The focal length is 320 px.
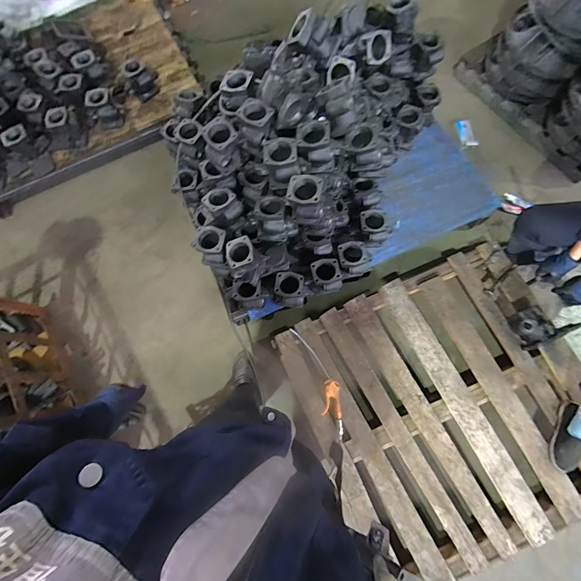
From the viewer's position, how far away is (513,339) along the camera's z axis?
121.4 cm

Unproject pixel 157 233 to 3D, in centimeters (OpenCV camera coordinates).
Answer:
(-66.3, -28.2, 157.5)

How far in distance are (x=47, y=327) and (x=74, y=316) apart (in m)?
0.184

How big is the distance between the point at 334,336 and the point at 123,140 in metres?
1.412

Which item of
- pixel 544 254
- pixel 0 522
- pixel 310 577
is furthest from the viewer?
pixel 544 254

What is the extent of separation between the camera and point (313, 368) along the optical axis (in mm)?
1228

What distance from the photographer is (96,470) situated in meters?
0.215

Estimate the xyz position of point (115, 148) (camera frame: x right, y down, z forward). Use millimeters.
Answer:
(-882, -716, 1592)

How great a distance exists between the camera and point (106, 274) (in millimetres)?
1509

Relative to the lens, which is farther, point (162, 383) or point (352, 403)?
point (162, 383)

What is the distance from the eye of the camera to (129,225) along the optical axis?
1.563m

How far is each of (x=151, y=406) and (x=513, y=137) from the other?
85.00 inches

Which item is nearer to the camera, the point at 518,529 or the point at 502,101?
the point at 518,529

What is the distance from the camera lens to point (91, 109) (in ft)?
4.851

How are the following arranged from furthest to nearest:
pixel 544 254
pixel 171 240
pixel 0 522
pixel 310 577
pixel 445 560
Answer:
pixel 171 240
pixel 544 254
pixel 445 560
pixel 310 577
pixel 0 522

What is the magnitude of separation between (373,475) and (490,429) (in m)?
0.452

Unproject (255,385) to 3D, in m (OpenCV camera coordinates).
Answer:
(-0.141, 0.381, 1.269)

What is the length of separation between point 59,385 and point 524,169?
2.220 m

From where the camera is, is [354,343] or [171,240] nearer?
[354,343]

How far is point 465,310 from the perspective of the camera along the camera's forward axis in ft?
4.130

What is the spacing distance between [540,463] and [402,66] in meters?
1.550

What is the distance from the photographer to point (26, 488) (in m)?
0.198

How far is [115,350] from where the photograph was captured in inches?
55.52
